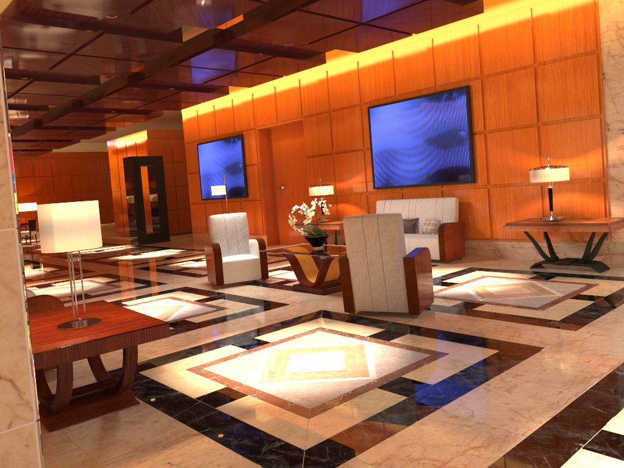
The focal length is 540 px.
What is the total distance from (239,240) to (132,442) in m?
4.95

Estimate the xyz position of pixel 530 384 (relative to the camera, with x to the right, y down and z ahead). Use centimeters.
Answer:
(128, 88, 320)

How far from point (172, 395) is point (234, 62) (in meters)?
6.11

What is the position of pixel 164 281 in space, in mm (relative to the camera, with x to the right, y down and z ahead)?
(-2224, 717, 8213)

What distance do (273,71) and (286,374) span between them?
662 cm

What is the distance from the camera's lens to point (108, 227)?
26.3 metres

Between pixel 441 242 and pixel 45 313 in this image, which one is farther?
pixel 441 242

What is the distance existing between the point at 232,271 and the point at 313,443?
186 inches

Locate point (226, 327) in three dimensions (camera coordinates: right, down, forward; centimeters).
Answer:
(-80, 88, 512)

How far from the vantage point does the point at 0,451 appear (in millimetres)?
1628

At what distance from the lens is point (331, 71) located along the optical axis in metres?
10.0

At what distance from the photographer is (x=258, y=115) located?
11834 millimetres

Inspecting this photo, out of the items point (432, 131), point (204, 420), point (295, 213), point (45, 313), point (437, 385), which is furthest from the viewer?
point (295, 213)

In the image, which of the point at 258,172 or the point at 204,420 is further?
the point at 258,172

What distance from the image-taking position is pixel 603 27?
21.6 ft

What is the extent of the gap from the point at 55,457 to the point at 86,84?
25.4 feet

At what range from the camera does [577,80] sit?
6.85 meters

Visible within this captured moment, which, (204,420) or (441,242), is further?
(441,242)

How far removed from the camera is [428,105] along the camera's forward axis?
8.49 meters

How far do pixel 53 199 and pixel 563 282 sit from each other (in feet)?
77.7

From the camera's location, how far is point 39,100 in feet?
33.2

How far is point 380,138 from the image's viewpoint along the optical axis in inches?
366

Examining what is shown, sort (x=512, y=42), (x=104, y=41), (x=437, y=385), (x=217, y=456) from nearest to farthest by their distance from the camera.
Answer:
(x=217, y=456) < (x=437, y=385) < (x=104, y=41) < (x=512, y=42)
